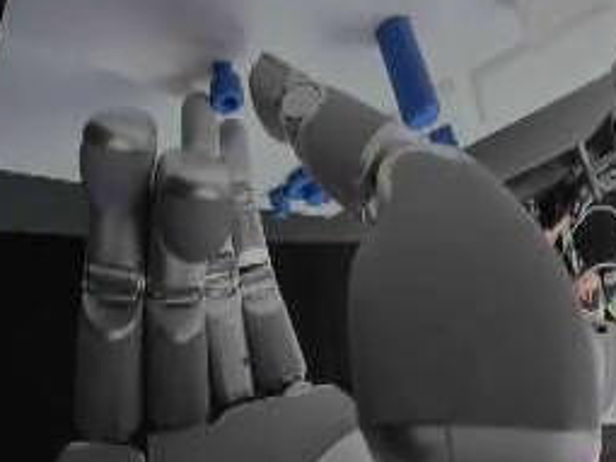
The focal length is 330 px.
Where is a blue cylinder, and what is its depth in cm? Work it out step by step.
Pixel: (407, 71)
Opposite edges: (391, 18), (425, 126)
Apparent size = sqrt((425 - 391)**2 + (126 - 18)**2) = 113 px
Physical size ~ 4.1 cm
Distance = focal length * physical size / apparent size = 330 * 4.1 / 113 = 12.0 cm
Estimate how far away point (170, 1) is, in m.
0.100
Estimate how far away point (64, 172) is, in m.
0.166
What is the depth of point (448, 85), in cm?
21.1
